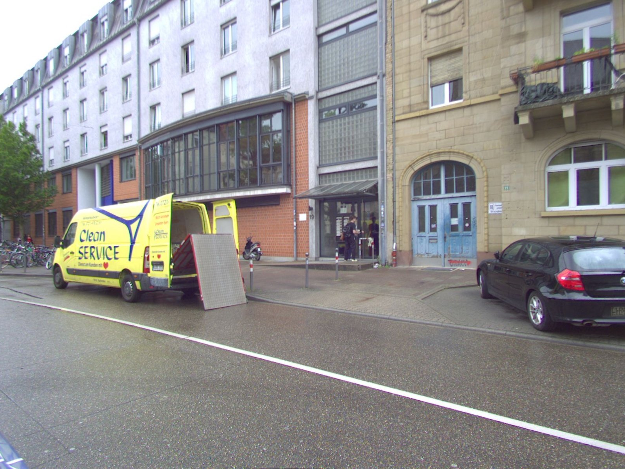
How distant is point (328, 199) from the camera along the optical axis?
55.6 feet

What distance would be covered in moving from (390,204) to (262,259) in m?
7.11

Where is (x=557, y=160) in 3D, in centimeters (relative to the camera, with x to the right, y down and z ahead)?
(718, -210, 1185)

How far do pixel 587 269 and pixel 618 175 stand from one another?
23.4ft

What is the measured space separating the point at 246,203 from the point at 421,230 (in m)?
9.14

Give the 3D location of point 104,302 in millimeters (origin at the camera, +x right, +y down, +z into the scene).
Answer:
(-5345, 1710, 9764)

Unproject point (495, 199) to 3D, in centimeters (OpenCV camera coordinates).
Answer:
(580, -108, 1273)

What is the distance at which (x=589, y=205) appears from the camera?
11183mm

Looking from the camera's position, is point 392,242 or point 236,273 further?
point 392,242

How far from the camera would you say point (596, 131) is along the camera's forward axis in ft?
35.7

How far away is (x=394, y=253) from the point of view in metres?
14.6

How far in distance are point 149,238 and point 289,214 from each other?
9.48 m

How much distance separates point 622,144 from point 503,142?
2.80 metres

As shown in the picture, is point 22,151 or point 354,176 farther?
point 22,151

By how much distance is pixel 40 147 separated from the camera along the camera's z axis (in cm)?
3730

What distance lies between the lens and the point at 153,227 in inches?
340

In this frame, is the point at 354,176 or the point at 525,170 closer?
the point at 525,170

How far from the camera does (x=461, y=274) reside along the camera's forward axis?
12.2 meters

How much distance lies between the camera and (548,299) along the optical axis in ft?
20.5

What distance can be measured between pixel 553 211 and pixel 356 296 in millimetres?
6478

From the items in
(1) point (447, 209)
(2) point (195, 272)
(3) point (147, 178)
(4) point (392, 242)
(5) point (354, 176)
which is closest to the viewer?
(2) point (195, 272)

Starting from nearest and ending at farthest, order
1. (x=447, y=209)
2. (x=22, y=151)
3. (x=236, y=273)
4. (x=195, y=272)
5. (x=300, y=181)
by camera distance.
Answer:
(x=236, y=273) → (x=195, y=272) → (x=447, y=209) → (x=300, y=181) → (x=22, y=151)

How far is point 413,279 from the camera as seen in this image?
11630 millimetres
